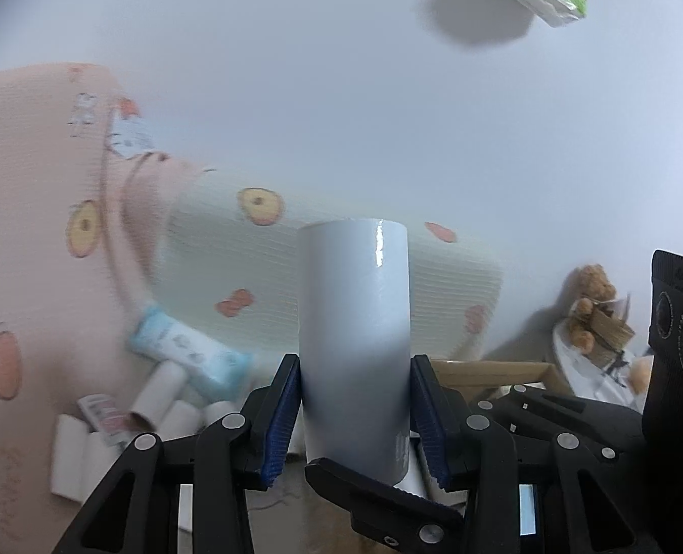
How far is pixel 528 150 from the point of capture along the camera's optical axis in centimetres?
49.8

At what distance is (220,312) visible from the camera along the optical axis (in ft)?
1.47

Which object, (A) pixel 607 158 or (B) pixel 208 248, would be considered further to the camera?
(A) pixel 607 158

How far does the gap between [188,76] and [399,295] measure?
19.05 inches

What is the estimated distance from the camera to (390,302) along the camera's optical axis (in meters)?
0.10

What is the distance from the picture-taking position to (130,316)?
1.299 ft

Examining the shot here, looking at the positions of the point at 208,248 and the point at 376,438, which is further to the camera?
the point at 208,248

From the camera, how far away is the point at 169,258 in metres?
0.39

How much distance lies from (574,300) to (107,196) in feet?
3.72

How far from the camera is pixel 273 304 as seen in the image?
45.3 cm

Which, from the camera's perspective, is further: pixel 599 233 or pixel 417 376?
pixel 599 233

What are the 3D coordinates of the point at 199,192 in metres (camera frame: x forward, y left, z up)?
(0.372, 0.189, 0.112)

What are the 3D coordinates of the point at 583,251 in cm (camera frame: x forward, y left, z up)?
(66.6, -66.5, 7.5)

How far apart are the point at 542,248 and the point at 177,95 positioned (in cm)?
80.9

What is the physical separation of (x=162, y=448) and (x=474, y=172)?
585 millimetres

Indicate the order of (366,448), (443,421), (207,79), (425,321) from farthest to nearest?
(425,321) > (207,79) > (366,448) > (443,421)

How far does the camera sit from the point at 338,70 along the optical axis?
39.9cm

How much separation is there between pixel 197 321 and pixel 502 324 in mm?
715

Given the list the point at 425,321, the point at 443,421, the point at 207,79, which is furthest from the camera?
the point at 425,321

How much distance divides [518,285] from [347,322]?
0.72 m

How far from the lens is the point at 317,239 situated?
0.10m

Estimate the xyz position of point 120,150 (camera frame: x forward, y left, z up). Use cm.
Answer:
(33.7, 32.3, 18.2)

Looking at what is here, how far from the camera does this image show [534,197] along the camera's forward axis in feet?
1.83
